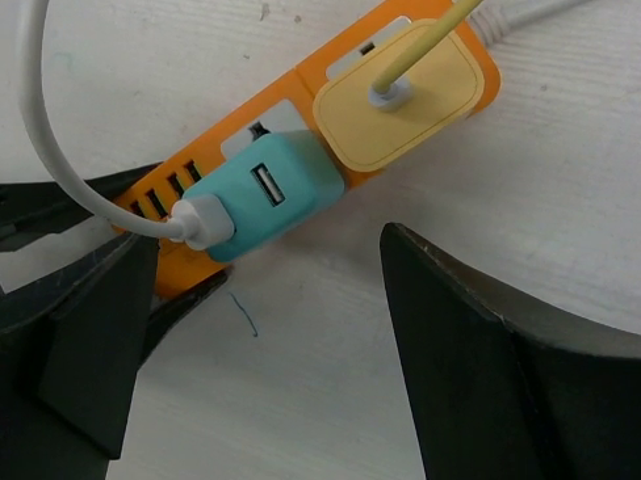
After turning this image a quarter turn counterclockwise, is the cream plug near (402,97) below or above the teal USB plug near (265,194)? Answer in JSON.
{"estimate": "above"}
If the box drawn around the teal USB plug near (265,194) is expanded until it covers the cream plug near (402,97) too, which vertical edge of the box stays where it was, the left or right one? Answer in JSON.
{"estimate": "left"}
